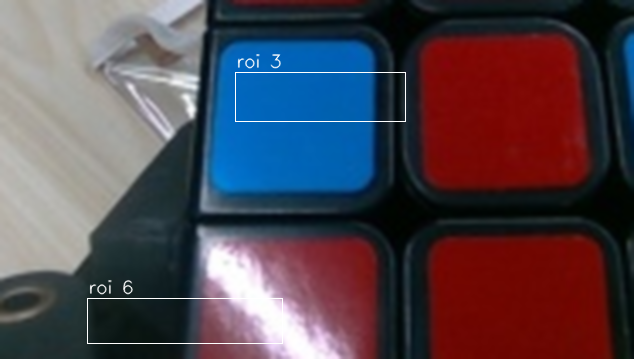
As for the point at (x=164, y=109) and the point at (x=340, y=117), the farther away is the point at (x=164, y=109).
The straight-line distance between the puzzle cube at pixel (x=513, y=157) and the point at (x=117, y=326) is 39 mm.
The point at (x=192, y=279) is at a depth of 61 mm.
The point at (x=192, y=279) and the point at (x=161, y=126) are 273 mm apart.
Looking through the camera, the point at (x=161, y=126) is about 326 mm away.
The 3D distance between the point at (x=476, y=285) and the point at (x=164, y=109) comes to 288 mm.
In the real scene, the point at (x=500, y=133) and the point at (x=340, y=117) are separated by 13 mm, point to point.
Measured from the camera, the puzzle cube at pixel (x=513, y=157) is 58 mm away.
